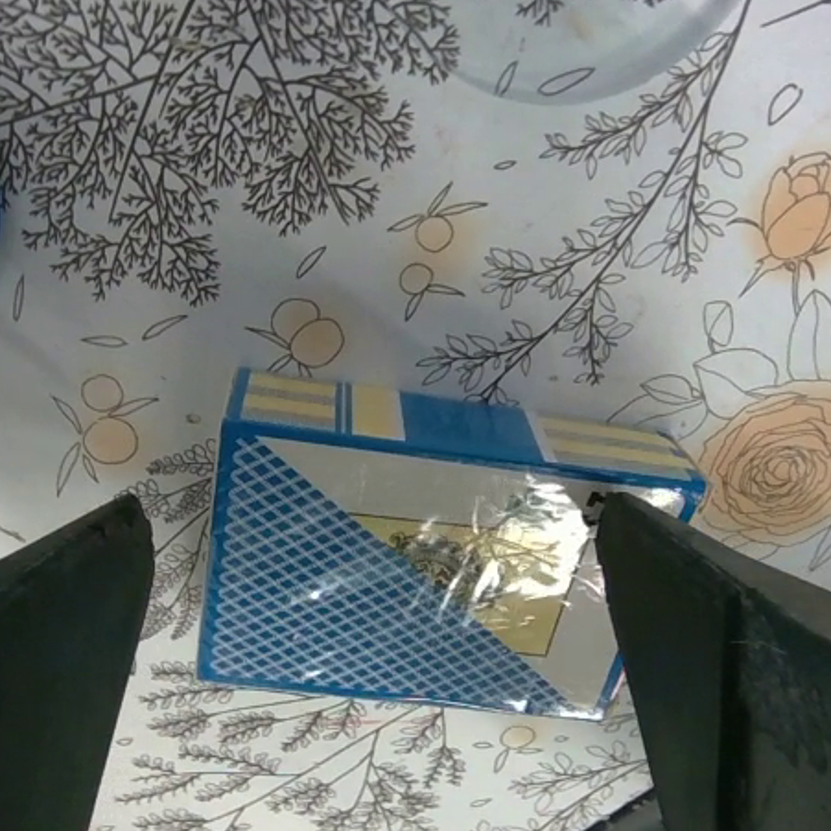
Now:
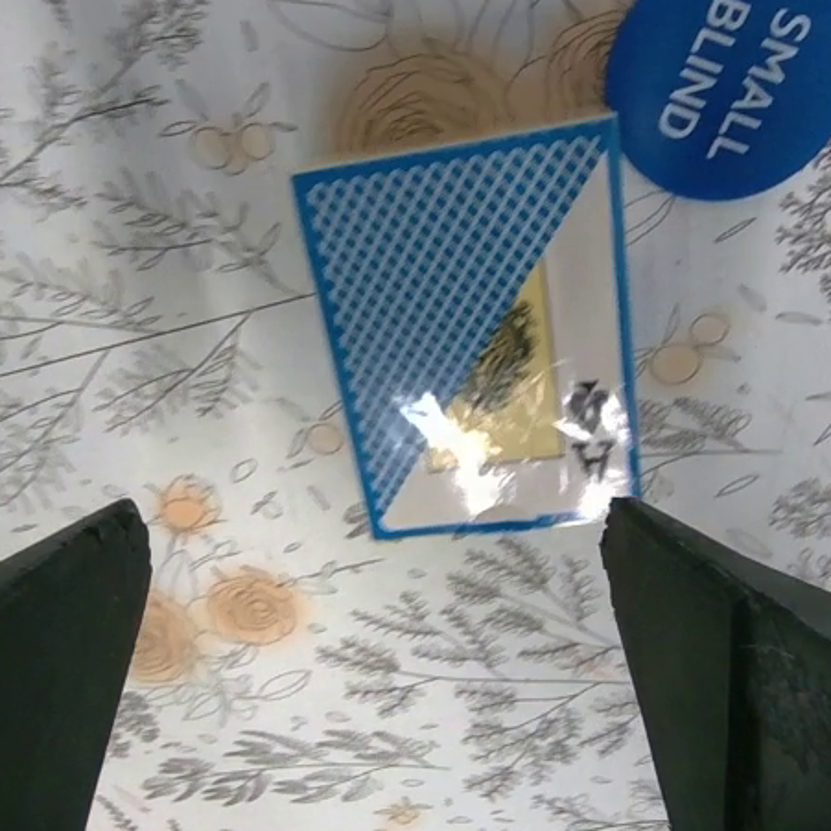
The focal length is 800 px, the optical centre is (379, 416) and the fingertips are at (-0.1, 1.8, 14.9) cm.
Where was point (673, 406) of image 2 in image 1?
[152, 476]
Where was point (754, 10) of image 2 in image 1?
out of view
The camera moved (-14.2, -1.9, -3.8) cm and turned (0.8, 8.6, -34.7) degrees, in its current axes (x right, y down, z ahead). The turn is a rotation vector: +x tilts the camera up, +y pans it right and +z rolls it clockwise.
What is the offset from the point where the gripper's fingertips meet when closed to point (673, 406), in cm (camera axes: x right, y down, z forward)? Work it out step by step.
In image 1: (152, 476)
Lens distortion: small
Without the rotation = (152, 476) rotated by (-0.8, -8.6, 34.7) degrees = (26, 306)
Shift in x = 26 - 673 = -647 px
Pixels from centre = 26 - 379 = -353 px
Depth = (focal length * move right - pixels from centre * move ahead) / shift = (800 * (-14.2) - (-353) * (-3.8)) / (-647) = (-11360 - 1341.4) / (-647) = -12701.4 / (-647) = 19.6 cm
Right of the camera = (x - centre x) * depth / focal length = (673 - 379) * 19.6 / 800 = 7.2 cm
Down from the camera = (y - centre y) * depth / focal length = (406 - 416) * 19.6 / 800 = -0.2 cm
From the fingertips = (right, down, depth) - fingertips = (7.2, -0.2, 19.6) - (-0.1, 1.8, 14.9) = (7.3, -2.0, 4.7) cm
Between the fingers? no
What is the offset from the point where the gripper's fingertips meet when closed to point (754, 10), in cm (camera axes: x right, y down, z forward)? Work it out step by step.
In image 1: out of view, so can't triangulate
Depth by eye ~ 15.3 cm
Right of the camera ~ 7.3 cm
Down from the camera ~ -7.9 cm
From the fingertips = (right, down, depth) - fingertips = (7.3, -7.9, 15.3) - (-0.1, 1.8, 14.9) = (7.4, -9.7, 0.4) cm
Between the fingers? no
